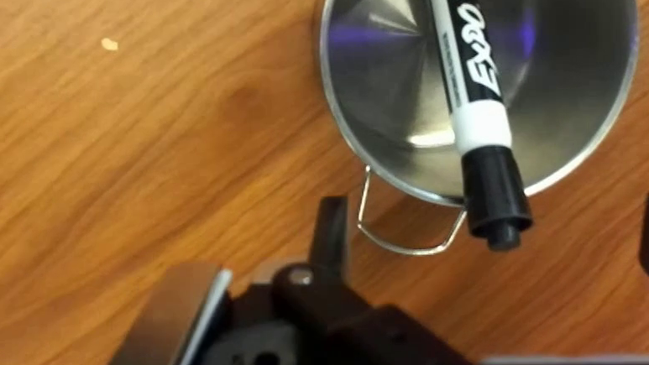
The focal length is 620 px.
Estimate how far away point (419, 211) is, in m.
0.248
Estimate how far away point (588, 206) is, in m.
0.259
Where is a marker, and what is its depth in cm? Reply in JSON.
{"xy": [497, 205], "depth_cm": 16.5}
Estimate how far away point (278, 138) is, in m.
0.232
